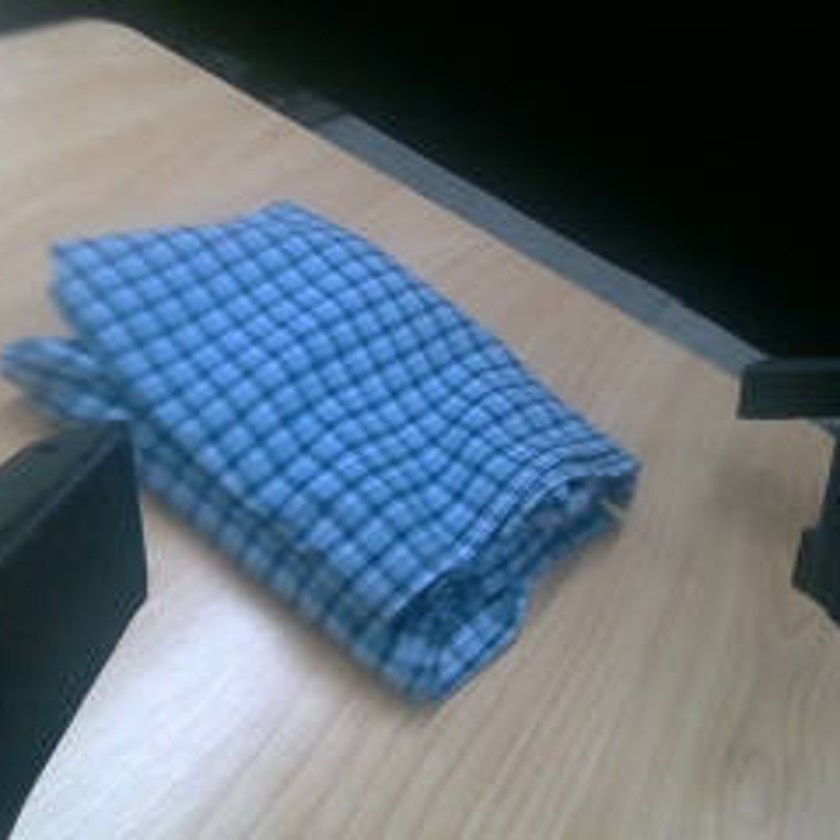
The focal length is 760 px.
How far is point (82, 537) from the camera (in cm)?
7.8
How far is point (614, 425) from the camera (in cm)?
34.3
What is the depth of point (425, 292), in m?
0.298
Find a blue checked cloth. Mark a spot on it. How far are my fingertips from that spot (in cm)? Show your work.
Where the fingertips would meet: pixel (474, 471), depth ≈ 11.4 cm
Blue checked cloth: pixel (369, 456), depth ≈ 24.6 cm
Ahead = object depth − fingertip depth = 24.6 − 11.4 = 13.2 cm
Right of the fingertips ≈ -2.3 cm
Down from the fingertips ≈ 0.4 cm
Straight-line distance = √(ahead² + right² + down²) = √(13.2² + (-2.3)² + 0.4²) = 13.4 cm
